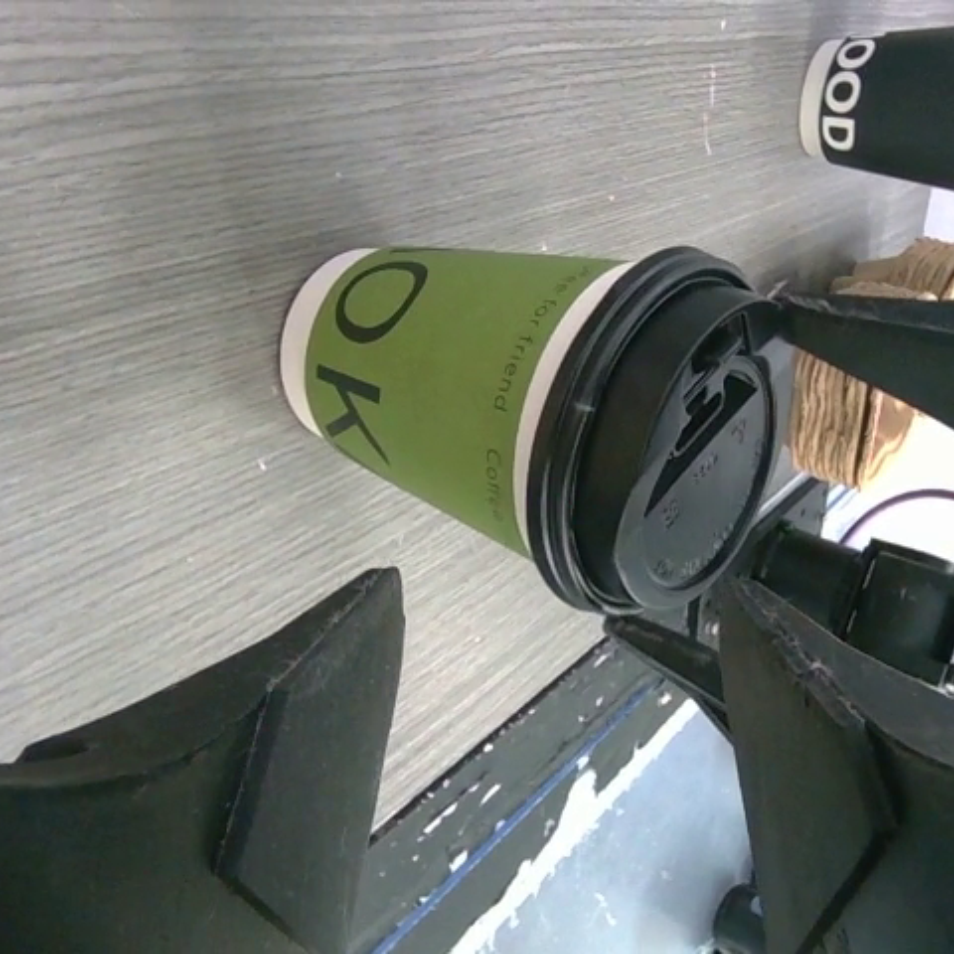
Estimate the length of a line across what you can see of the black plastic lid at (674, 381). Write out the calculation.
Real size ≈ 8.3 cm
Endpoints: (607, 610), (711, 257)
Size in the image = √((711 − 607)² + (610 − 257)²) = 368 px
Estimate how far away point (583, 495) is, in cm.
18.0
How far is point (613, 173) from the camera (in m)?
0.344
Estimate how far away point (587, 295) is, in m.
0.185
